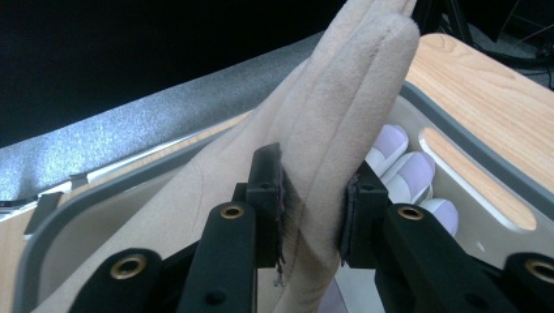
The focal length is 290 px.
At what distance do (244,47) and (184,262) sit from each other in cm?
111.5

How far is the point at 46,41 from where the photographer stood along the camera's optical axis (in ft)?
2.594

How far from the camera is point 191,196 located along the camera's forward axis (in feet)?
0.396

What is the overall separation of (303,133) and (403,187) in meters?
0.118

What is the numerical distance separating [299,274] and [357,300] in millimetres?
65

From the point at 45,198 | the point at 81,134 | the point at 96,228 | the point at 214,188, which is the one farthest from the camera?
the point at 81,134

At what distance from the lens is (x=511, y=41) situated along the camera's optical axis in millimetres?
1183

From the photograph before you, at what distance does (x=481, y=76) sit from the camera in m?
0.316

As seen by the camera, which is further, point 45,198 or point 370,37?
point 45,198

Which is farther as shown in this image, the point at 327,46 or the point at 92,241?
the point at 92,241

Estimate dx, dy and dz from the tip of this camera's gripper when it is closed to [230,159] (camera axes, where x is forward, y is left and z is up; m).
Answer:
(0.015, 0.029, 0.005)

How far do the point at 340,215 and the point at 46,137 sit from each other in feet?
4.931

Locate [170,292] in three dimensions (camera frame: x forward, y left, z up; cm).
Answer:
(6.3, 2.4, -3.0)

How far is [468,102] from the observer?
0.969 feet

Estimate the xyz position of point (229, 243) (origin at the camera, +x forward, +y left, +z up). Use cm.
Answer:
(6.1, 1.0, -1.9)

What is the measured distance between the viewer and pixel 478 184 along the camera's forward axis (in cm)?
17.8

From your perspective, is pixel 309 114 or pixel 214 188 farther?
pixel 214 188

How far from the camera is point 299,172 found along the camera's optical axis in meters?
0.087

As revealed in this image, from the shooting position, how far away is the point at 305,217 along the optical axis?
0.089 metres

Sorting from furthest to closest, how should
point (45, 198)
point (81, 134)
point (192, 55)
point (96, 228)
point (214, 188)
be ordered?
point (81, 134) > point (192, 55) > point (45, 198) > point (96, 228) > point (214, 188)

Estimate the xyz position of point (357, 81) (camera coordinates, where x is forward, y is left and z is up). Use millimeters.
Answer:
(77, -22, 20)

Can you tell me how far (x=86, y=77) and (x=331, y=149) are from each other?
107.0 centimetres

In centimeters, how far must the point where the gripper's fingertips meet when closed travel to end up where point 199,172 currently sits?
4.6

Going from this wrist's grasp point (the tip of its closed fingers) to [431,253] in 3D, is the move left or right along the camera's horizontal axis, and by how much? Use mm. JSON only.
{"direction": "right", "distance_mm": 23}

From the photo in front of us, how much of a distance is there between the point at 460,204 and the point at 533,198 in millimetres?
47

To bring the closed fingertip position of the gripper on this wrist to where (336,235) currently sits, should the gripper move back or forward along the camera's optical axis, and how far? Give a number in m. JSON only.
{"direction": "back", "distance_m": 0.024}

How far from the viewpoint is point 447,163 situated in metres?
0.194
